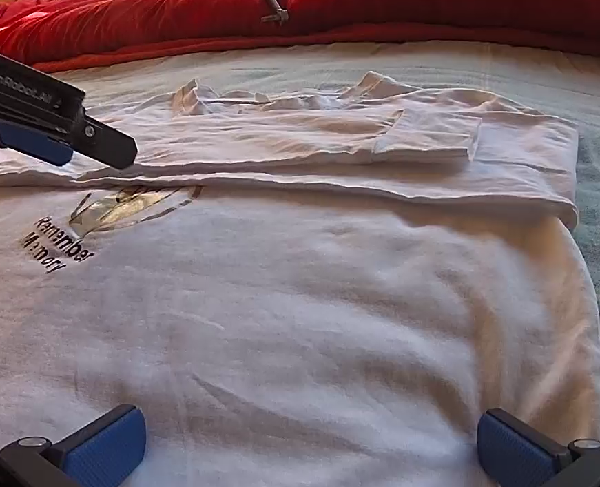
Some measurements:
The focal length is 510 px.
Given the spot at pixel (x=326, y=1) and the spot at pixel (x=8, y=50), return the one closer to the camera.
The spot at pixel (x=326, y=1)
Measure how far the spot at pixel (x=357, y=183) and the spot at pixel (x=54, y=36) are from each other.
876 millimeters
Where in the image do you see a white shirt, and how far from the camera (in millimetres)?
(x=262, y=316), 184 millimeters
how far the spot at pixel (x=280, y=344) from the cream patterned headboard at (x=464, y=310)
This image doesn't seem to have a cream patterned headboard in it.
